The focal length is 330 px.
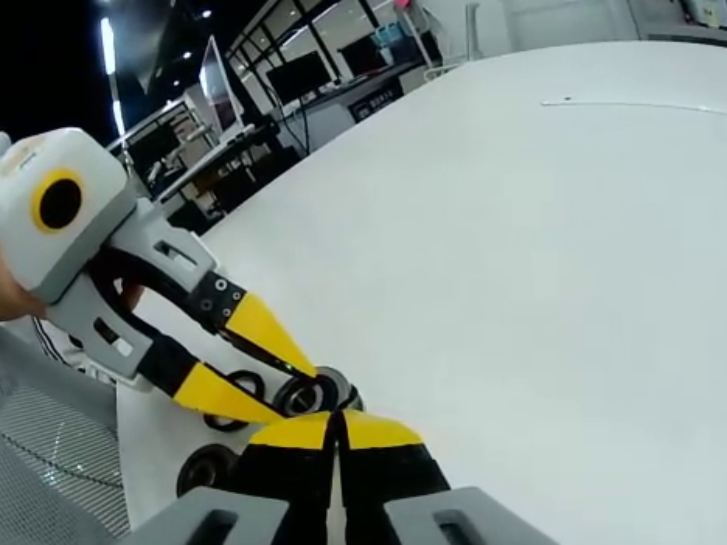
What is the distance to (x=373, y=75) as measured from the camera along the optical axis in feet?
6.67

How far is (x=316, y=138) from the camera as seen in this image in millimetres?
2156

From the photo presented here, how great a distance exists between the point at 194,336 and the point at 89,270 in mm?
172

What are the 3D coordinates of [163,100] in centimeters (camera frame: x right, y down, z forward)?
(-293.9, -260.1, 377.9)

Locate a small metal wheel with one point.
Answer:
(322, 390)

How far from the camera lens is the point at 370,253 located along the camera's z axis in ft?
0.83

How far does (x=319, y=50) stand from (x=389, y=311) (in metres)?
4.41

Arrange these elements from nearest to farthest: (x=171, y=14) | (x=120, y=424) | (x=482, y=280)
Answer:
(x=482, y=280) < (x=120, y=424) < (x=171, y=14)

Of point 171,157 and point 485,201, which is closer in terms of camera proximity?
point 485,201

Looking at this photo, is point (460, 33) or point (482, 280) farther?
point (460, 33)

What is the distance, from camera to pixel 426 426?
0.13 meters

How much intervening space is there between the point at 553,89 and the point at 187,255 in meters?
0.51

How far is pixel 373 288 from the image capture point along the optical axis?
217mm

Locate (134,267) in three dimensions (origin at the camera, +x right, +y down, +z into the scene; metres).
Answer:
(-0.110, -0.001, 0.131)

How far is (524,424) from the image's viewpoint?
0.351 ft

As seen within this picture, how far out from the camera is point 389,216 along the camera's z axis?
286 mm

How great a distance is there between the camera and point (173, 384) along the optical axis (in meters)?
0.12

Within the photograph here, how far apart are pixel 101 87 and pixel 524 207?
4.61m
